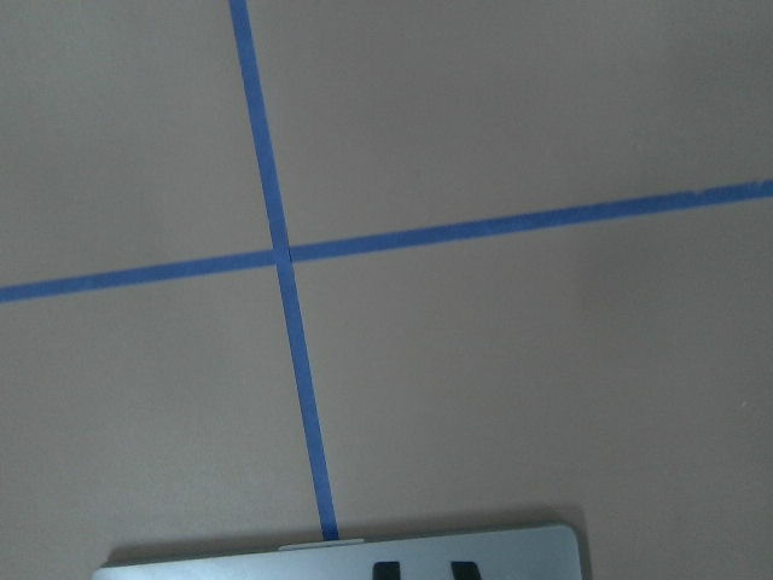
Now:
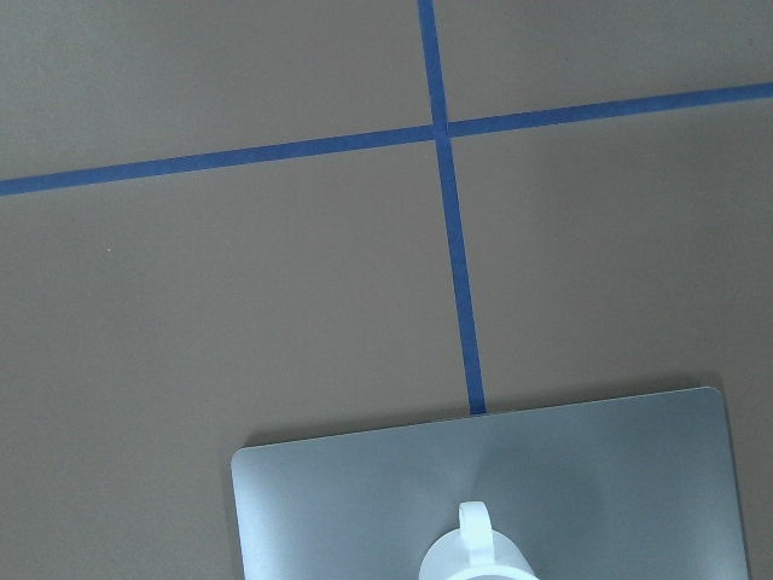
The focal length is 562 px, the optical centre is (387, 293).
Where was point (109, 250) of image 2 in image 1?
out of view
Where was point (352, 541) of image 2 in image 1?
out of view
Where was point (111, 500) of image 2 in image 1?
out of view
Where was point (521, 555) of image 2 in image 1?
out of view
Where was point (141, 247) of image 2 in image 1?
out of view
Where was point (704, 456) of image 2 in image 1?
out of view
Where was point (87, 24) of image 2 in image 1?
out of view
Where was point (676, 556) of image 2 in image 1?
out of view
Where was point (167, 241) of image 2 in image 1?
out of view
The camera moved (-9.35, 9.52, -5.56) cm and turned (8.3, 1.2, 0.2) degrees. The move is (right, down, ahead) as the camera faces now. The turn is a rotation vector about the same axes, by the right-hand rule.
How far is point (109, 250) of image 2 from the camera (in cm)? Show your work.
In image 1: out of view, so can't triangulate
Depth by eye ≈ 36.0 cm
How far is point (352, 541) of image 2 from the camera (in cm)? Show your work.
In image 1: out of view, so can't triangulate
Depth by eye ≈ 35.0 cm
